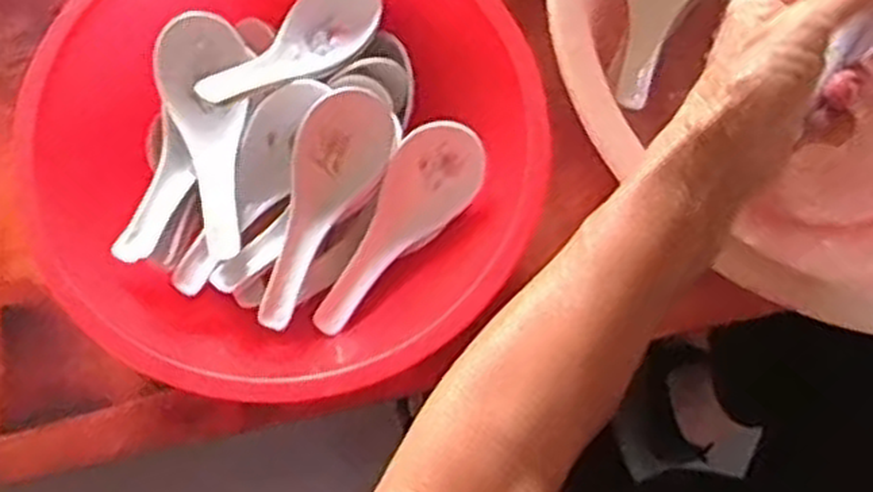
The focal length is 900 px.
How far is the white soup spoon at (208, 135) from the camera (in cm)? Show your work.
Edges: (226, 20), (208, 253)
True size parallel to the image plane: about 11.8 cm
Size in the image = sqrt((226 - 208)^2 + (253 - 20)^2) = 234 px
Distance = focal length * true size / size in the image = 900 * 11.8 / 234 = 45.4 cm
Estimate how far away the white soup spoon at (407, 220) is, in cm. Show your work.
Edges: (485, 149), (313, 322)
True size parallel to the image plane: about 12.6 cm
Size in the image = sqrt((485 - 313)^2 + (322 - 149)^2) = 244 px
Distance = focal length * true size / size in the image = 900 * 12.6 / 244 = 46.5 cm
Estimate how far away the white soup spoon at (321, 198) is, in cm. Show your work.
Edges: (373, 92), (258, 321)
True size parallel to the image plane: about 12.7 cm
Size in the image = sqrt((373 - 258)^2 + (321 - 92)^2) = 256 px
Distance = focal length * true size / size in the image = 900 * 12.7 / 256 = 44.6 cm
